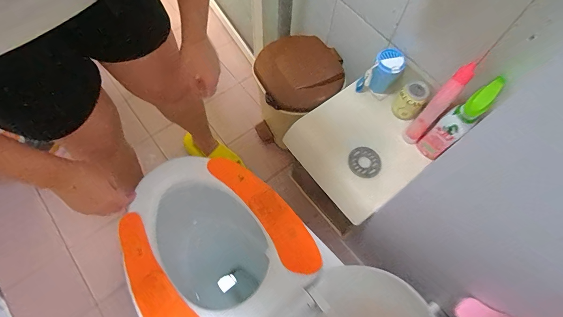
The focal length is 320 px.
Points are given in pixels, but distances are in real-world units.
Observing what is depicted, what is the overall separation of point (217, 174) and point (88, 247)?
26.41 inches

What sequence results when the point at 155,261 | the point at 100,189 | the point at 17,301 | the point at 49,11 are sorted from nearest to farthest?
1. the point at 49,11
2. the point at 100,189
3. the point at 155,261
4. the point at 17,301

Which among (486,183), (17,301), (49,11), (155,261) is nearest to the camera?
(49,11)

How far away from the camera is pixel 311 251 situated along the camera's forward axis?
2.092 ft

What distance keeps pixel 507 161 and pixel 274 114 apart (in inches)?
27.59

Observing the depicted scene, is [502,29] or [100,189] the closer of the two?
[100,189]

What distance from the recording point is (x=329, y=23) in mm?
942

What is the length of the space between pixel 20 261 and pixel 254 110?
933 millimetres

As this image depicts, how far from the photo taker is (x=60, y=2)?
415 millimetres

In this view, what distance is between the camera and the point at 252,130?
1.207 meters

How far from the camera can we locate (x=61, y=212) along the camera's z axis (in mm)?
1080

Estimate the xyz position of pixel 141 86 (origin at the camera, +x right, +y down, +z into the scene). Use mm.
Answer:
(-313, -161, 706)

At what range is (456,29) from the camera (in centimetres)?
71.9

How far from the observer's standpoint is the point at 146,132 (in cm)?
120.0

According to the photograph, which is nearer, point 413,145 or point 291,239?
point 291,239

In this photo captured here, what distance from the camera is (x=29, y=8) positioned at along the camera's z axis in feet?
1.310

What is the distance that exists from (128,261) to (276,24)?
2.545ft

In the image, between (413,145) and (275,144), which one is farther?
(275,144)

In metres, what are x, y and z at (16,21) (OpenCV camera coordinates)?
(-0.336, -0.173, 0.399)

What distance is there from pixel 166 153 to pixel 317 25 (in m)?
0.707

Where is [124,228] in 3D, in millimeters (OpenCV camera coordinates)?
(-324, 144, 651)

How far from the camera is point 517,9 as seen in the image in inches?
23.28

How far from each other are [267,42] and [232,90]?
27.9 cm
